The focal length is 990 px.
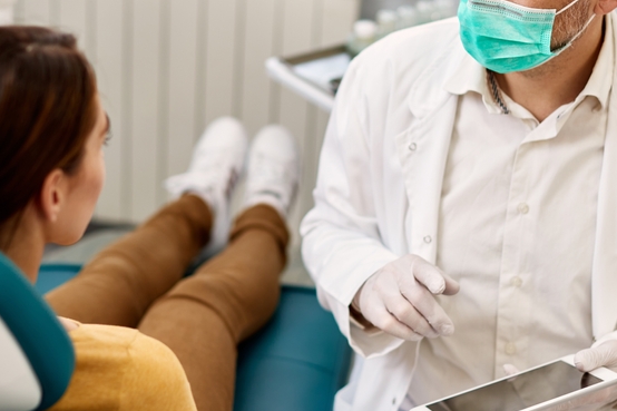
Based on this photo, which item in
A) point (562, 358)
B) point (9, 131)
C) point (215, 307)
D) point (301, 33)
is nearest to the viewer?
point (9, 131)

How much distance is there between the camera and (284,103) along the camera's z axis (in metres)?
2.43

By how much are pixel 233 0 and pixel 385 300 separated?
1284mm

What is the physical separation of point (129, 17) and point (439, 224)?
1.30 metres

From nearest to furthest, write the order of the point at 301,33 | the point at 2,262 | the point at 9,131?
the point at 2,262 → the point at 9,131 → the point at 301,33

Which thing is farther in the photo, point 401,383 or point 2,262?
point 401,383

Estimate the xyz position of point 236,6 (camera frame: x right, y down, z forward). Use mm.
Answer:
(-171, -476, 2341)

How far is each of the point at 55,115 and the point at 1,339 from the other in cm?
23

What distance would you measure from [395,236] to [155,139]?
49.1 inches

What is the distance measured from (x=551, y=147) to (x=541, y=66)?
0.11 metres

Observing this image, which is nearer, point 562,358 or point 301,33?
point 562,358

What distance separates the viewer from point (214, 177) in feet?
7.07

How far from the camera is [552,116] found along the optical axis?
128 cm

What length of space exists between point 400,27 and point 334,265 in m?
0.76

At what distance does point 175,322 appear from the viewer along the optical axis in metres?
1.58

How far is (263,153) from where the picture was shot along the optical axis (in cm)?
225

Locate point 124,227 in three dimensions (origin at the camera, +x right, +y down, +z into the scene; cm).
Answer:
(-51, 6, 274)

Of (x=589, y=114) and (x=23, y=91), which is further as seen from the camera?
(x=589, y=114)

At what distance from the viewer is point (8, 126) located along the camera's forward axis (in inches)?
32.5

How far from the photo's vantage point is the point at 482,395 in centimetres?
117

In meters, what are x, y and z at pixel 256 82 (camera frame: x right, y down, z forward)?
(-0.13, -0.30, 2.42)

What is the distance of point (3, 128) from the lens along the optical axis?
82cm

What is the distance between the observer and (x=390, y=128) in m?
1.38
